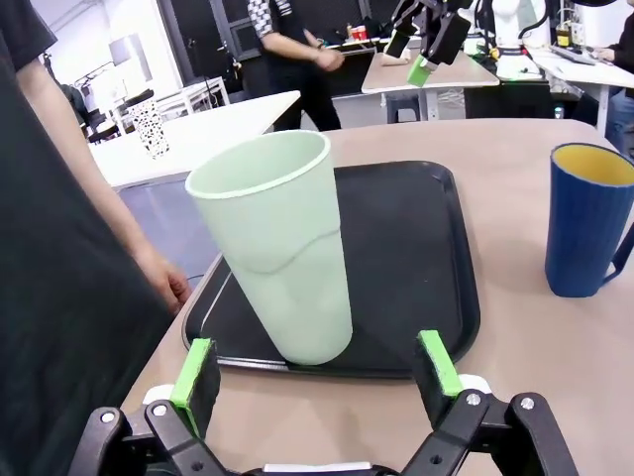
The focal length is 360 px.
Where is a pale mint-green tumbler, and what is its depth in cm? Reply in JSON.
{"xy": [264, 195], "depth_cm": 16.3}
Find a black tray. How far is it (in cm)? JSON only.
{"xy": [403, 235], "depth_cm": 37.9}
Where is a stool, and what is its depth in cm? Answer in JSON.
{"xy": [397, 103], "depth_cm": 226.0}
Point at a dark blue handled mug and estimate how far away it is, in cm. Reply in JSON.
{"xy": [592, 205], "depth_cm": 19.6}
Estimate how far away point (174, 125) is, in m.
1.210
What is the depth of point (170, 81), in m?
4.804
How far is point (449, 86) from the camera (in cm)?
133.7
